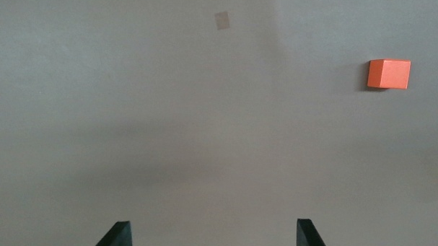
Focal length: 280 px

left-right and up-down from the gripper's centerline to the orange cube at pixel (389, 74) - Right: 277 millimetres / up: 111 millimetres.
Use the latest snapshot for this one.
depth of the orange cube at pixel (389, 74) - 475 millimetres.
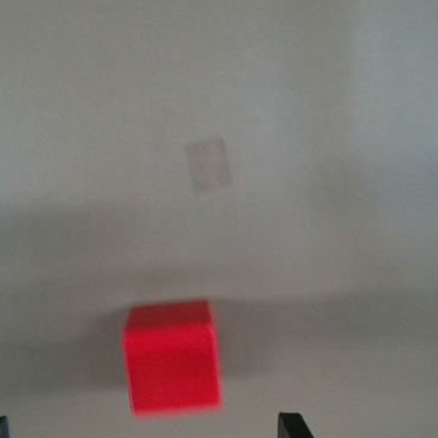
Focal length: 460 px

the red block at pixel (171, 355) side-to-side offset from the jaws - Right: 9 millimetres.
